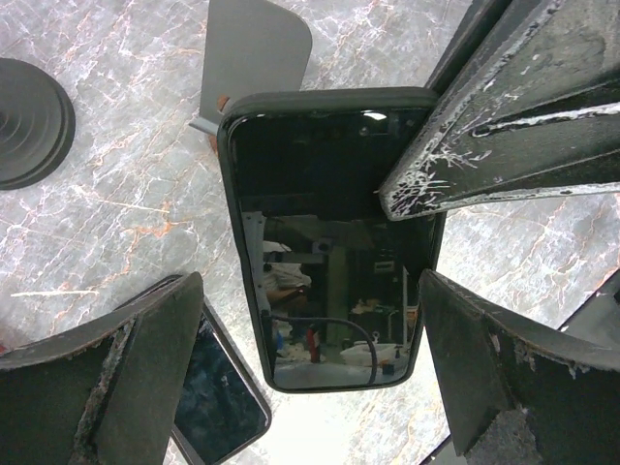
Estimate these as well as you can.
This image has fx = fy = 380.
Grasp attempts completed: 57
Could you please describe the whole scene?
Dark gripper fingers reach in from the edges of the view towards an upright, glossy black device whose front reflects a room. Behind it is a flat grey piece resembling a stand, and a round black object and another dark phone-like device are on the left. The surface beneath has a pale, marble-like pattern with grey and brown veins.

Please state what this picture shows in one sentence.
The picture shows a glossy black phone-like device between the dark fingers of a gripper, above a marble-patterned surface.

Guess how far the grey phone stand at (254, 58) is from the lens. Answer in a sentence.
Relative to the camera, the grey phone stand at (254, 58) sits at a depth of 24.0 cm.

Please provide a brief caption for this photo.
Gripper at a glossy black device

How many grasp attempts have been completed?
57 grasp attempts

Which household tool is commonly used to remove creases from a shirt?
A clothes iron

